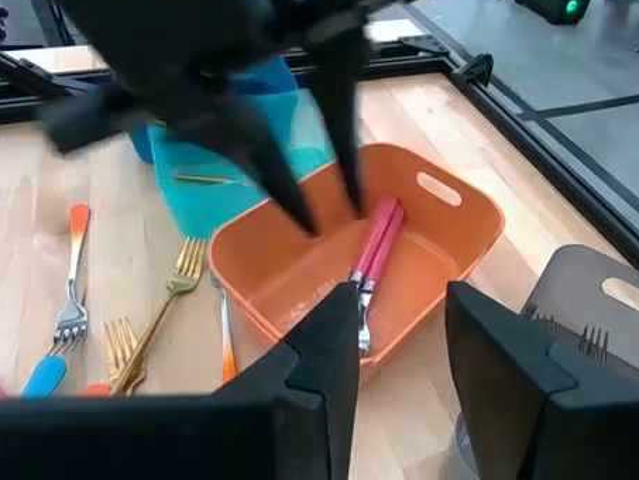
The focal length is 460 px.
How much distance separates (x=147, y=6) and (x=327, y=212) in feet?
0.946

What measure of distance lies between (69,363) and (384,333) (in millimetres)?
232

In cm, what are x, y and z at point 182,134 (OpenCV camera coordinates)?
(-5.3, -4.1, 18.3)

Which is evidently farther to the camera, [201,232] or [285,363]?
[201,232]

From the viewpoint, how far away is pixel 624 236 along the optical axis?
41.9 cm

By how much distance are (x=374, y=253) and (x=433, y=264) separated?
60 millimetres

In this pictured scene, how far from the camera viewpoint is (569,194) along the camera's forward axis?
1.553ft

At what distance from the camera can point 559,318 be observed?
1.153ft

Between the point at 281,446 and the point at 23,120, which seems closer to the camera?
the point at 281,446

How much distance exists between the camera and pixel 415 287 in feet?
1.278

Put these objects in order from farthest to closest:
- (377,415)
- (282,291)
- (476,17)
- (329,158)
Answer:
(476,17)
(329,158)
(282,291)
(377,415)

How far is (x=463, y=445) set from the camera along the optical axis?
303mm

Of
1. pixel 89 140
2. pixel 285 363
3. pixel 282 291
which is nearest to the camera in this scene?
pixel 285 363

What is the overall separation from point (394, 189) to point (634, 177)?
194.7 centimetres

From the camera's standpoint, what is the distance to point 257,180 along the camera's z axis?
20.4cm

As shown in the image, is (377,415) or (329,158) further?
(329,158)

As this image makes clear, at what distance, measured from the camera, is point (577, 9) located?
3.005 meters

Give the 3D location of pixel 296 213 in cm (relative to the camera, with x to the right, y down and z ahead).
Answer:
(-1.0, -1.2, 21.3)

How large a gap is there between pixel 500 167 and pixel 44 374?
0.474 metres

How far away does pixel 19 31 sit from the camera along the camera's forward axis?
2.287 m

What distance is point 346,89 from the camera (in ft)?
0.583

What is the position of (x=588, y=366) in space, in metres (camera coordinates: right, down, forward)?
(0.039, 0.018, 0.064)

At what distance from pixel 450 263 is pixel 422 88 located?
1.099ft
